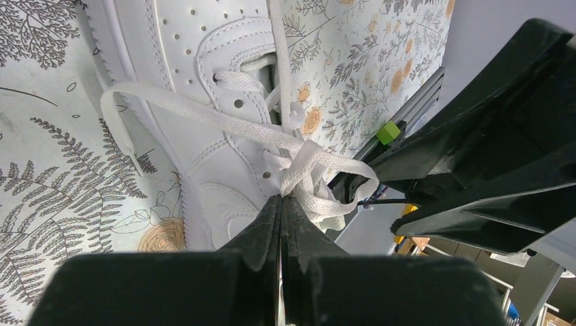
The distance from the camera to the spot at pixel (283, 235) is 9.1 cm.
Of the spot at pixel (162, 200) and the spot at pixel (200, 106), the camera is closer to the spot at pixel (200, 106).
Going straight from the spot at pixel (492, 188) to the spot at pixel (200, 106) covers 14.1 cm.
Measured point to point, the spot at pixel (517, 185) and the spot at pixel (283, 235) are 11.6 cm apart.
